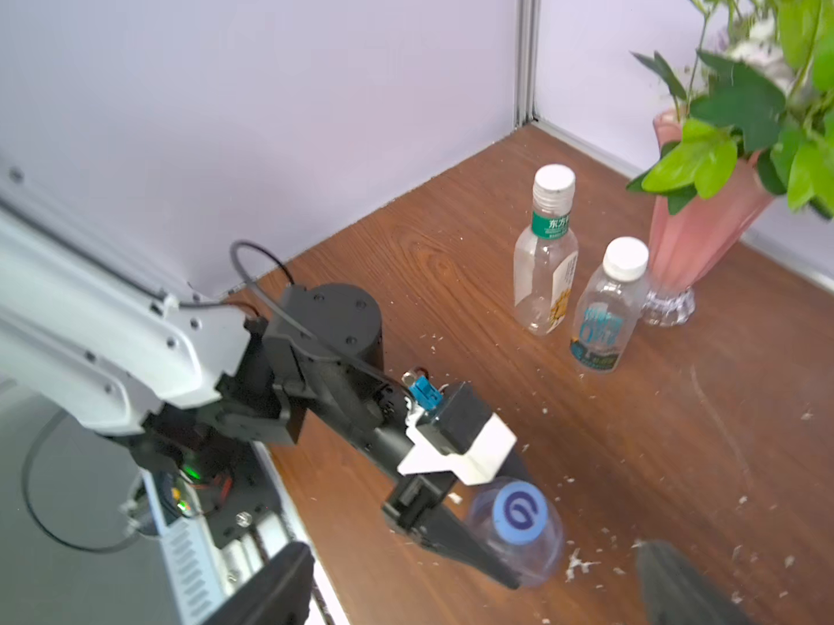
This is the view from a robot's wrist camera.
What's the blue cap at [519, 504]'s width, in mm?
Somewhere near 34 millimeters.
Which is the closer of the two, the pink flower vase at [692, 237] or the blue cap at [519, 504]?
Pretty sure it's the blue cap.
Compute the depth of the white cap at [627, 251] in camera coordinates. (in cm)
38.5 centimeters.
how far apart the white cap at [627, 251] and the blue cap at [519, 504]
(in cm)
Estimated: 26.4 centimeters.
